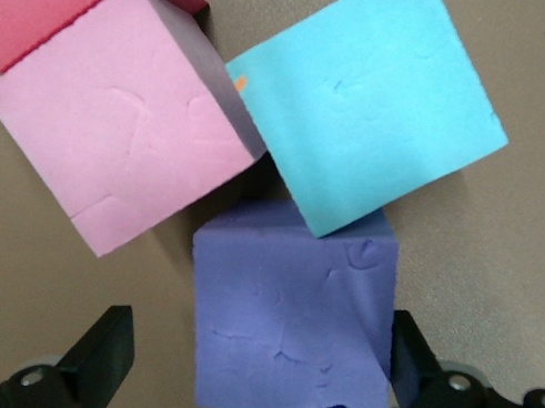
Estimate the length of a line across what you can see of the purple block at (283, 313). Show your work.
Real span ≈ 6.2 cm
Opposite edges: (195, 314), (393, 312)
Span in the image = sqrt((393 - 195)^2 + (314 - 312)^2) = 198 px
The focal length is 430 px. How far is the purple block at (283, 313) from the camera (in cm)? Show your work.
Depth = focal length * real span / span in the image = 430 * 6.2 / 198 = 13.5 cm
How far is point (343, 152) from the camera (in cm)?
12.4
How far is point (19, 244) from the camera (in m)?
0.202
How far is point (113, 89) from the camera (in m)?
0.127
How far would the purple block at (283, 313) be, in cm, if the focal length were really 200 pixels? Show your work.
Depth = focal length * real span / span in the image = 200 * 6.2 / 198 = 6.3 cm
